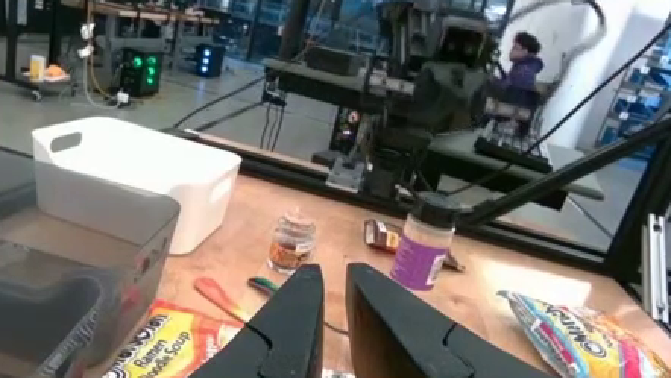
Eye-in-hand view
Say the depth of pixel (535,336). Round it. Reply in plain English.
Estimated at 0.5 m.

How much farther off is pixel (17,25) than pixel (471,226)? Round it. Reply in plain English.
Something like 3.1 m.

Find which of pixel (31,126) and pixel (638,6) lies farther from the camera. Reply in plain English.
Pixel (638,6) sits farther back.

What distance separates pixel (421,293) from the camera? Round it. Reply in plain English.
Close to 0.5 m.

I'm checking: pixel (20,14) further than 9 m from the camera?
No.

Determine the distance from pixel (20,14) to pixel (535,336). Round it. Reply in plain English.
It's about 4.6 m.

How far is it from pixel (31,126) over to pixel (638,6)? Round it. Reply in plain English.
About 4.6 m.

